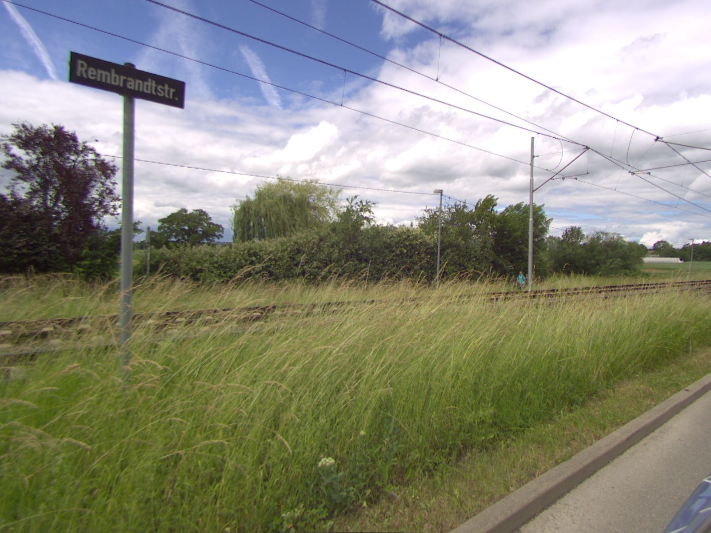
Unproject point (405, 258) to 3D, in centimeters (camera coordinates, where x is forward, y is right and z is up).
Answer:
(2800, 319, 48)

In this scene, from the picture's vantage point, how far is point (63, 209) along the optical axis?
1749 centimetres

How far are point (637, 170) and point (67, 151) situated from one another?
25.4 m

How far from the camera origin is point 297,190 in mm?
55787

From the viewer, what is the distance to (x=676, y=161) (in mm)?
19929

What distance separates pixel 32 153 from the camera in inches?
646

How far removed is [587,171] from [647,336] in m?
19.2

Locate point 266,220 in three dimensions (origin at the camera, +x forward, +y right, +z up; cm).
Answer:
(5174, -1036, 519)

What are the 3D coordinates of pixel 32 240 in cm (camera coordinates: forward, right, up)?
(1624, -1173, 92)

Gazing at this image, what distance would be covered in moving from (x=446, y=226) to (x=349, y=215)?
32.0ft

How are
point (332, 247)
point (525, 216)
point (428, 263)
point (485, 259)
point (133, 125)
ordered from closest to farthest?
point (133, 125) → point (332, 247) → point (428, 263) → point (485, 259) → point (525, 216)

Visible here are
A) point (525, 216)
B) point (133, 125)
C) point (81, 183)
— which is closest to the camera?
point (133, 125)

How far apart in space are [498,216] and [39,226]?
29320mm

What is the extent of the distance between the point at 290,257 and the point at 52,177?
10.7m

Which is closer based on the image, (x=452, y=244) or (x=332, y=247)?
(x=332, y=247)

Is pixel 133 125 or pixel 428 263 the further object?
pixel 428 263

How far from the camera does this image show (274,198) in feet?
171

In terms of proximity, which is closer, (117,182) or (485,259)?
(117,182)

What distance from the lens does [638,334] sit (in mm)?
6350

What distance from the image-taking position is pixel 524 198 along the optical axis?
38.2 m

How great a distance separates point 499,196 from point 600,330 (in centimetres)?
3236

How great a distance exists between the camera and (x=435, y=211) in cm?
3294

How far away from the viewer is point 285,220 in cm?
5146
